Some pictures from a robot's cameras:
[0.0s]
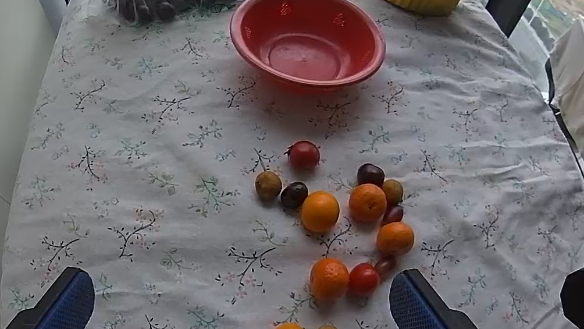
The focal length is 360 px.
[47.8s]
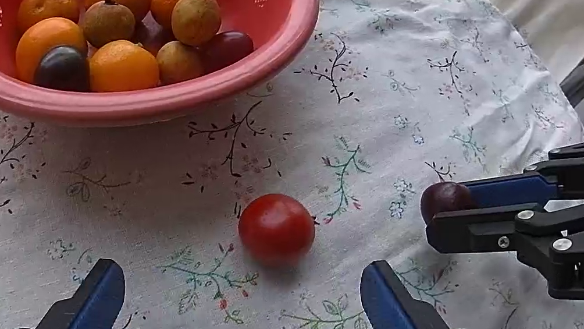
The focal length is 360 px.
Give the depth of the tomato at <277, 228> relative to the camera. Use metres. That's 0.143m.
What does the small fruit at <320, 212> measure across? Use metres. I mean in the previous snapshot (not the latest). It's about 0.038m across.
